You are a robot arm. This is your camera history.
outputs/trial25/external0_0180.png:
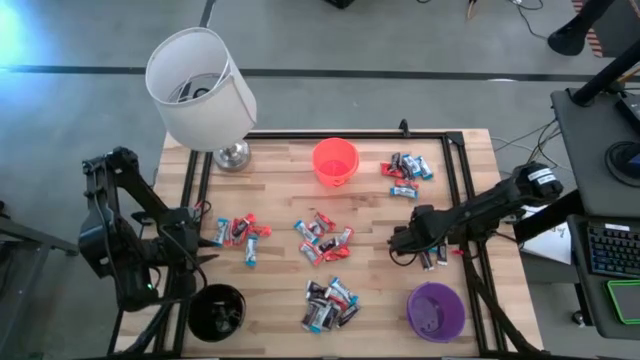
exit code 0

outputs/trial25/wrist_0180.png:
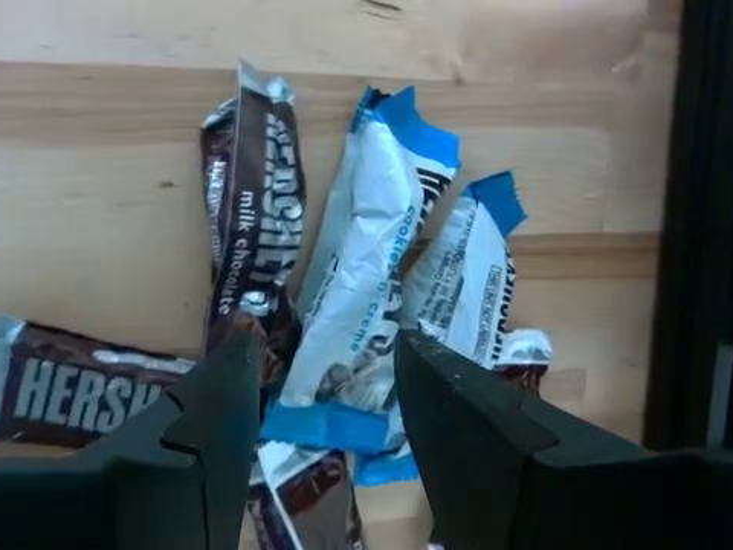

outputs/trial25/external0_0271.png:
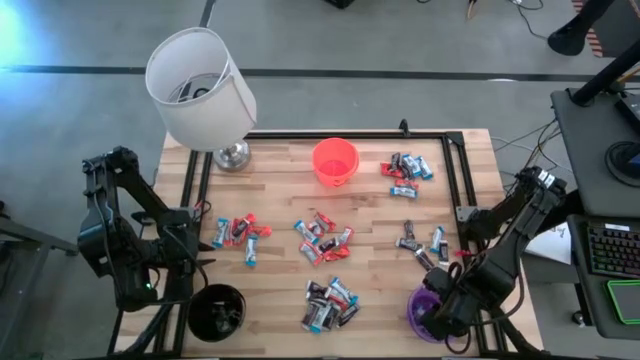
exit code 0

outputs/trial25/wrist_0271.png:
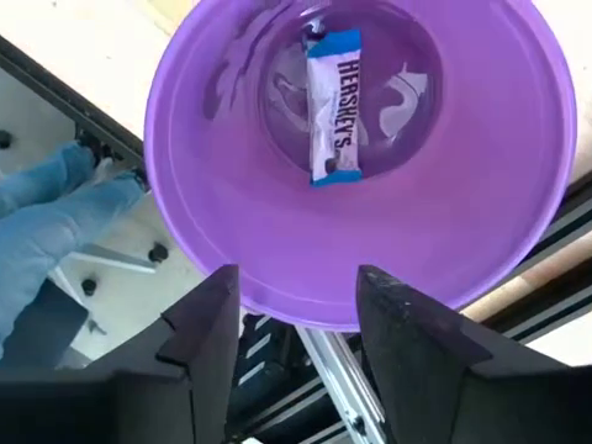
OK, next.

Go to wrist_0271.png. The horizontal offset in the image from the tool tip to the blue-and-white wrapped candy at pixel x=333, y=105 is 2.4 cm to the right.
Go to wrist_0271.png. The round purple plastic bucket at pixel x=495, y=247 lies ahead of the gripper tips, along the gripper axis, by 4.4 cm.
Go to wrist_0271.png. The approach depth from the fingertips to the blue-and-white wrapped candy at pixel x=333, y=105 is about 13.2 cm.
